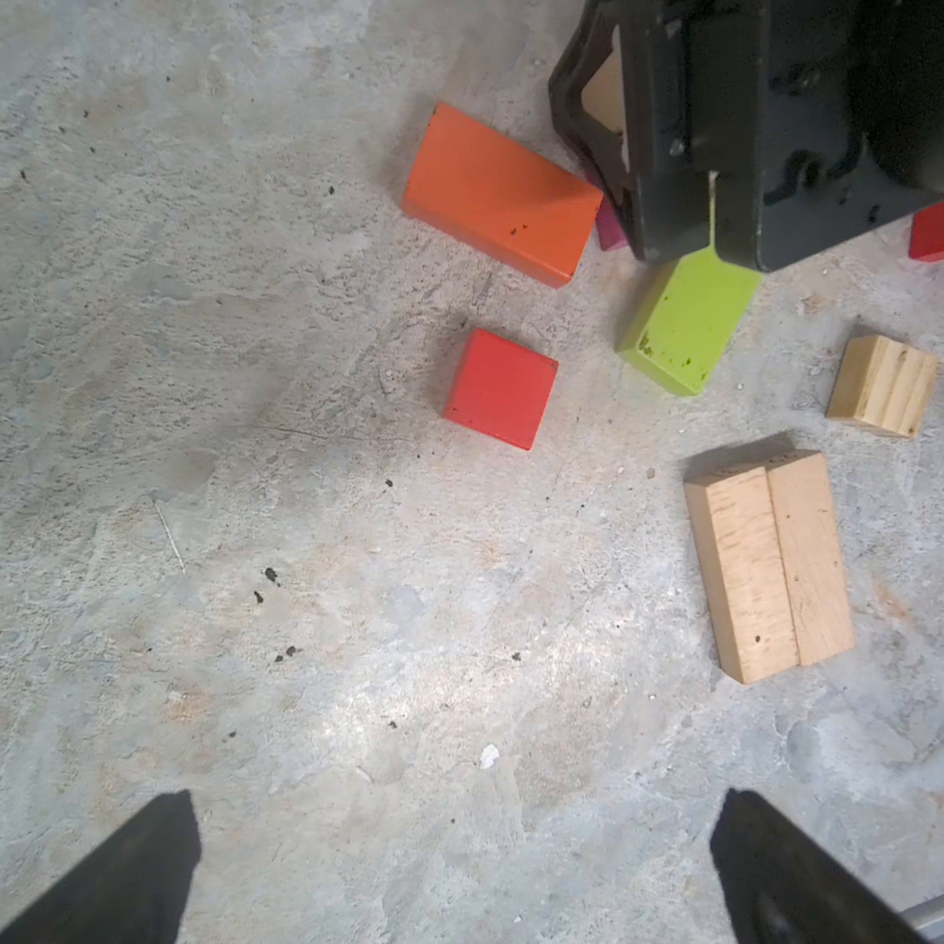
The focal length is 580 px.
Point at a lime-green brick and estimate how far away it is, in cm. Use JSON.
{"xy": [697, 299], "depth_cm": 20.1}
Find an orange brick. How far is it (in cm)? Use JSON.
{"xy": [482, 190], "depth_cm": 18.4}
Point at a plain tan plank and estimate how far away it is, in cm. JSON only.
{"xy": [744, 578], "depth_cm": 21.7}
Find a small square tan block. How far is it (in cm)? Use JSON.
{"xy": [883, 386], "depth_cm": 21.9}
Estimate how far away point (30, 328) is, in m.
0.180
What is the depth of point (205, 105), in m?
0.181
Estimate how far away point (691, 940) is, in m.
0.248
